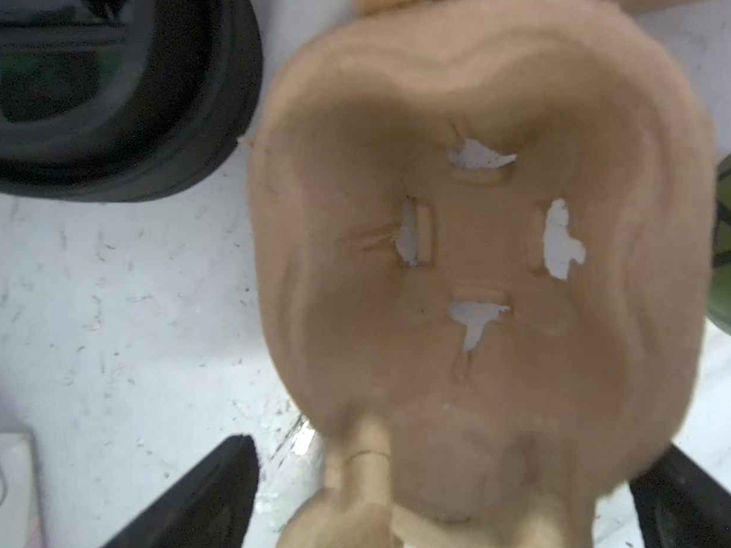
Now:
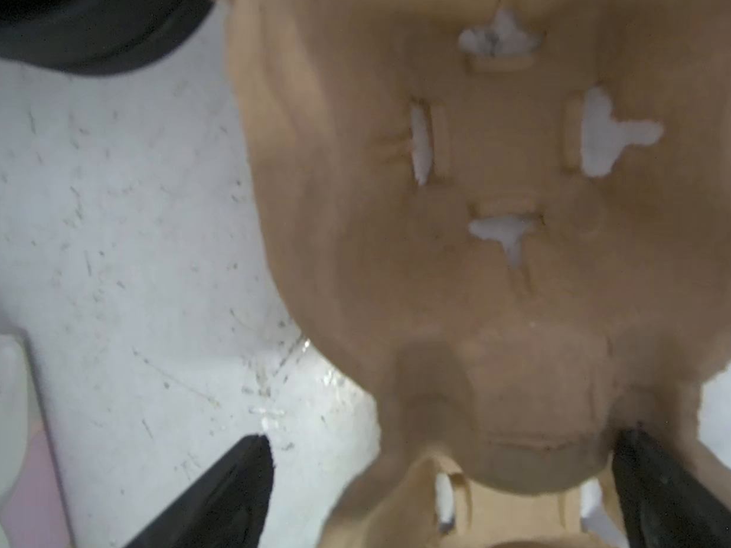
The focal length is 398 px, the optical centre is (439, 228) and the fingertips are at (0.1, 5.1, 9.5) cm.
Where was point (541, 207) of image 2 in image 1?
[509, 299]
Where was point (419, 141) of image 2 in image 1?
[407, 231]
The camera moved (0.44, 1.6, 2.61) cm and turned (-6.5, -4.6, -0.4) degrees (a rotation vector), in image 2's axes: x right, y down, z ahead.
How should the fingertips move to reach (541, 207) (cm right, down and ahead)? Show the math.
In image 1: (509, 299)
Lens distortion: small, but non-square pixels can throw off triangulation
Depth ≈ 10.9 cm
Right of the camera = (x - centre x) * depth / focal length = (541 - 439) * 10.9 / 398 = 2.8 cm
Down from the camera = (y - centre y) * depth / focal length = (207 - 228) * 10.9 / 398 = -0.6 cm
From the fingertips = (right, down, depth) - fingertips = (2.8, -0.6, 10.9) - (0.1, 5.1, 9.5) = (2.7, -5.7, 1.4) cm
Between the fingers? no
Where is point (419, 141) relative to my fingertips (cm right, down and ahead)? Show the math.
In image 1: (407, 231)
Lens distortion: small, but non-square pixels can throw off triangulation
Depth ≈ 10.9 cm
Right of the camera ≈ -0.5 cm
Down from the camera ≈ -2.2 cm
From the fingertips = (right, down, depth) - fingertips = (-0.5, -2.2, 10.9) - (0.1, 5.1, 9.5) = (-0.6, -7.3, 1.4) cm
Between the fingers? no
